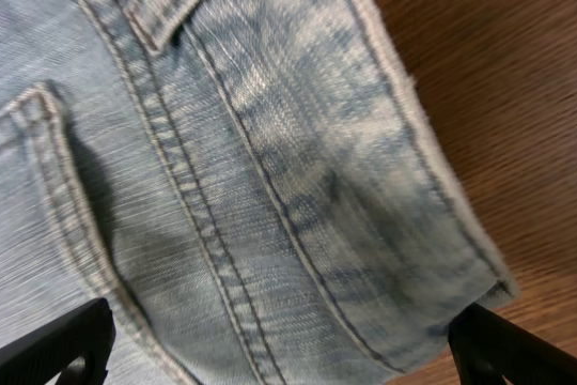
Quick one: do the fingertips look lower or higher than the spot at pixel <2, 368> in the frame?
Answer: higher
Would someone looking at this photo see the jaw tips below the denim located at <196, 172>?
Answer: yes
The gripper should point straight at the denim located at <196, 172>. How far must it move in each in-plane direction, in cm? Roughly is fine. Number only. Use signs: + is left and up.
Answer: +3, +2
